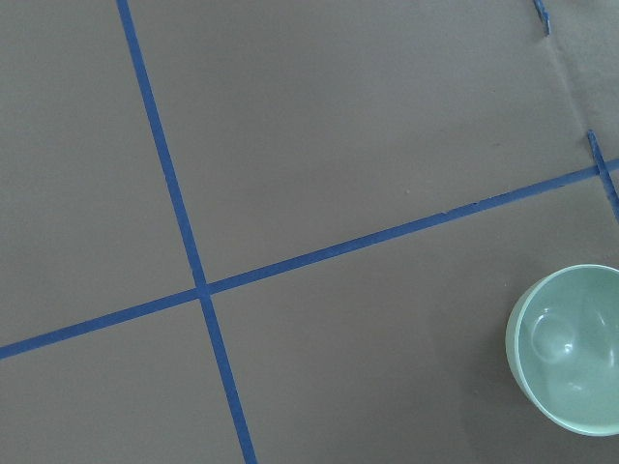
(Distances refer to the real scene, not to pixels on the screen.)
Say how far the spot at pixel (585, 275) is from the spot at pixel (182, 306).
35.9 centimetres

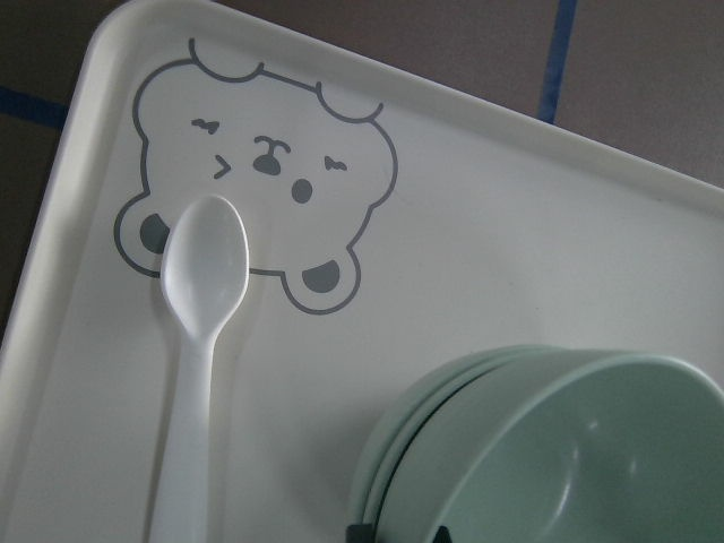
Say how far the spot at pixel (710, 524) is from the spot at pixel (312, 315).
16.6 centimetres

